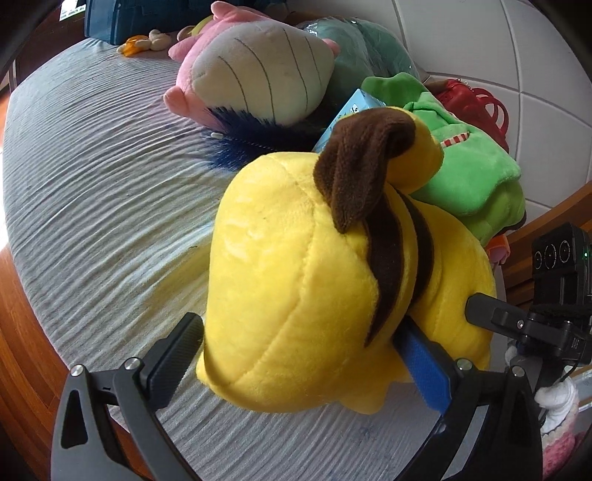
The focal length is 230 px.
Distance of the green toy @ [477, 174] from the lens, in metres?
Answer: About 0.139 metres.
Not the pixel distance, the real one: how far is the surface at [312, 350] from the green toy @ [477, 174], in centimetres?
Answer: About 19.0 centimetres.
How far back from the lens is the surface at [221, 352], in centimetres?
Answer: About 7.9 centimetres.
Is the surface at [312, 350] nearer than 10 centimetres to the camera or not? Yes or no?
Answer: Yes.
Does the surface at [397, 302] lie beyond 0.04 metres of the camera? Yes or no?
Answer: Yes.
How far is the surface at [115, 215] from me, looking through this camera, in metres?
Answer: About 0.138 metres.
